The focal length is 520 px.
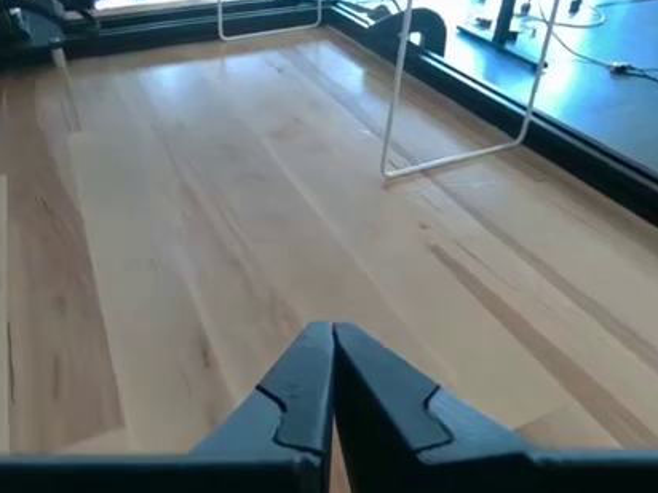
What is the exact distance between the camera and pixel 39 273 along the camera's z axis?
0.883ft

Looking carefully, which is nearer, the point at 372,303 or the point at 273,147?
the point at 372,303

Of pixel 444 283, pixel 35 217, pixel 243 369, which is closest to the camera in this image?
pixel 243 369

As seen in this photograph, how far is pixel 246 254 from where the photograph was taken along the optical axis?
0.292m

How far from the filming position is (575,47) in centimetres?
321.4

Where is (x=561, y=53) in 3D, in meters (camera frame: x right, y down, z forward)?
(1.331, -1.114, 3.117)

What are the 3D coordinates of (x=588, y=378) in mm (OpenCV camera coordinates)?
(114, 59, 238)

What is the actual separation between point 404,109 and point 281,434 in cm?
42.1

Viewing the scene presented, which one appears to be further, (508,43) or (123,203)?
(508,43)

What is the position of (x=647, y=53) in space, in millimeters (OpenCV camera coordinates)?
(1819, -1109, 3135)

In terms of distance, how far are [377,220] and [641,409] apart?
0.164 m

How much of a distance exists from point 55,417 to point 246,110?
0.301 metres

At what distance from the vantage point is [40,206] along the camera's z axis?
31.8 centimetres

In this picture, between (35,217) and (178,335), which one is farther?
(35,217)

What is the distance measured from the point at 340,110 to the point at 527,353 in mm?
269

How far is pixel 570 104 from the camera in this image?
2547mm

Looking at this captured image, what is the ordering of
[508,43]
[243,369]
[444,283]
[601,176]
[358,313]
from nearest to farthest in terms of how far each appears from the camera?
[243,369], [358,313], [444,283], [601,176], [508,43]

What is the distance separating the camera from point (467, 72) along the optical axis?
46.8 cm

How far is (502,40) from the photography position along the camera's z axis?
10.627ft

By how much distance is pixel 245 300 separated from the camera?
0.865ft

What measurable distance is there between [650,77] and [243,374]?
3.270 metres

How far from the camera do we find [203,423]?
0.207m
